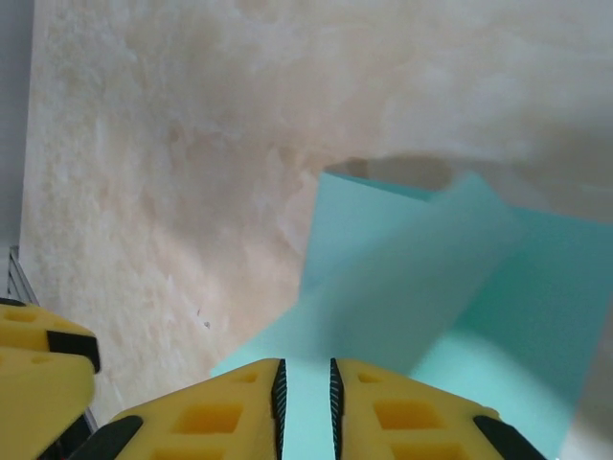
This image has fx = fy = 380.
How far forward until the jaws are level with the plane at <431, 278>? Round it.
1 inch
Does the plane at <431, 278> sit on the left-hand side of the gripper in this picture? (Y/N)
N
